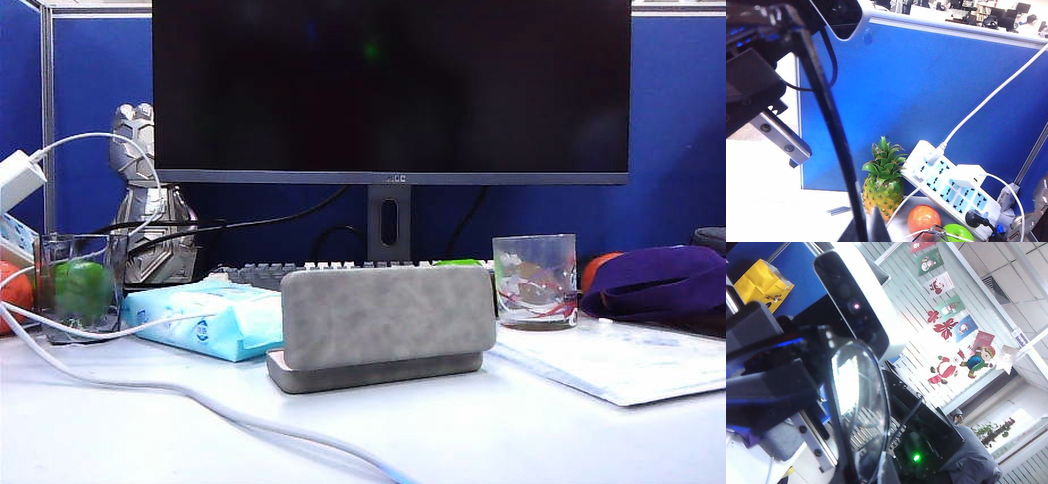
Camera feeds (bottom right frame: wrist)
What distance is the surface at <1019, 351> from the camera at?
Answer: That's 81 in.
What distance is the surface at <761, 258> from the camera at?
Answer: That's 32 in.
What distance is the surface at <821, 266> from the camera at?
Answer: That's 5 in.
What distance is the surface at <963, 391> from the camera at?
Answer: That's 84 in.
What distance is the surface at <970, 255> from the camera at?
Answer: That's 135 in.
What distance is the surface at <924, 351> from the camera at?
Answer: That's 83 in.
